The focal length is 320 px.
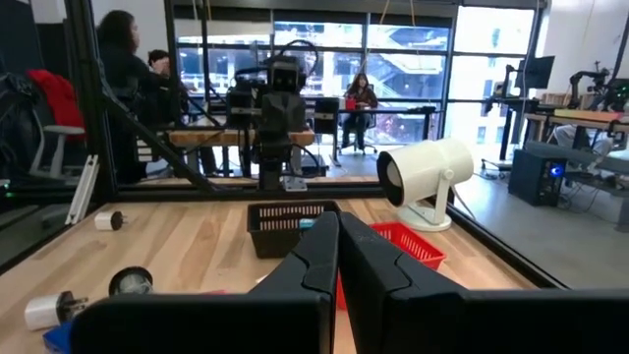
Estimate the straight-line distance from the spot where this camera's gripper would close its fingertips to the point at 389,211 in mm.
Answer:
594

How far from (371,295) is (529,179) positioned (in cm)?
350.6

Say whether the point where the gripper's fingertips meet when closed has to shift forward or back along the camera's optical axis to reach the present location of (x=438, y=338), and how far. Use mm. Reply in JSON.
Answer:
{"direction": "back", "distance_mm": 68}

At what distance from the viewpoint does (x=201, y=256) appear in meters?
0.494

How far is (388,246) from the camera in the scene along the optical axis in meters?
0.079

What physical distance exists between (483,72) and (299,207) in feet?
15.613

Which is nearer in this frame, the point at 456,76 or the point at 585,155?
the point at 585,155

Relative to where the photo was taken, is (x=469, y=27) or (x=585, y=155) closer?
(x=585, y=155)

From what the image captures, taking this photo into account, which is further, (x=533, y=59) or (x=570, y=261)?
(x=533, y=59)

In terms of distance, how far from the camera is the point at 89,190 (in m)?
0.643

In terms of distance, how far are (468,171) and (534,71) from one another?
3.598 meters

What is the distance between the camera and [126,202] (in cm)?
70.4

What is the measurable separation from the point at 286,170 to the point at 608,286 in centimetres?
204.7

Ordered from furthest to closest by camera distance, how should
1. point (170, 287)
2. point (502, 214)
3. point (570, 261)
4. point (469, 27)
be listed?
1. point (469, 27)
2. point (502, 214)
3. point (570, 261)
4. point (170, 287)

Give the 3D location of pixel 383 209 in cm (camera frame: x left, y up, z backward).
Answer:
(-15.2, -7.6, -68.6)

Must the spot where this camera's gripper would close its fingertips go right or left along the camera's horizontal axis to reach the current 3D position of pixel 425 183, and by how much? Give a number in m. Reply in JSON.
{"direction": "right", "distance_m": 0.187}

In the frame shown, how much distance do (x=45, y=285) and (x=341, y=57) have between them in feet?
13.894

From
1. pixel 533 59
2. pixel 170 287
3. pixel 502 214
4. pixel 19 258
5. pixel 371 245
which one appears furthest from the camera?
pixel 533 59

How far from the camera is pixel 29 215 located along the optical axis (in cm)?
62.7

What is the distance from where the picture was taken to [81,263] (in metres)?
0.465

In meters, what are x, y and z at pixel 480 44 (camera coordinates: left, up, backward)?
(-2.277, 1.762, -4.327)

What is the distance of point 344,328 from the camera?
0.351m

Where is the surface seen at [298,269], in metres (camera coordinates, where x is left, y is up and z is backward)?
(0.003, -0.020, -0.067)

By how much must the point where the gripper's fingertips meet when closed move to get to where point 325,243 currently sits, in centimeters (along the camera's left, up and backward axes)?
(0.7, 0.1, 2.9)

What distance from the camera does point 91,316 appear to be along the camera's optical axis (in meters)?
0.035

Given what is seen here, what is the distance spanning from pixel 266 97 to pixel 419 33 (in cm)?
435.9

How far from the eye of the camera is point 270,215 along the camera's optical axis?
57.0 centimetres
